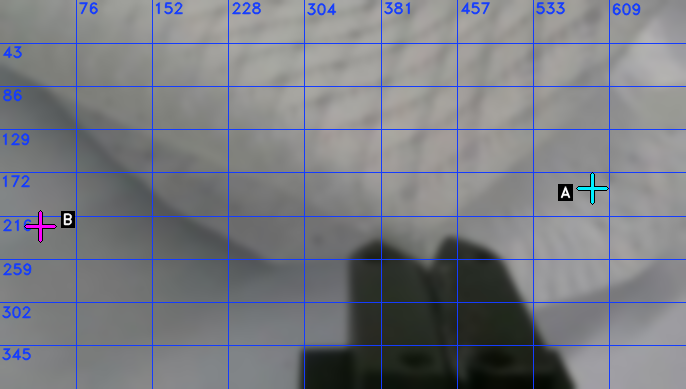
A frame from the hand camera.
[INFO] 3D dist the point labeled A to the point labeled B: 0.12 m
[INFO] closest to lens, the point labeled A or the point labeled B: The point labeled B
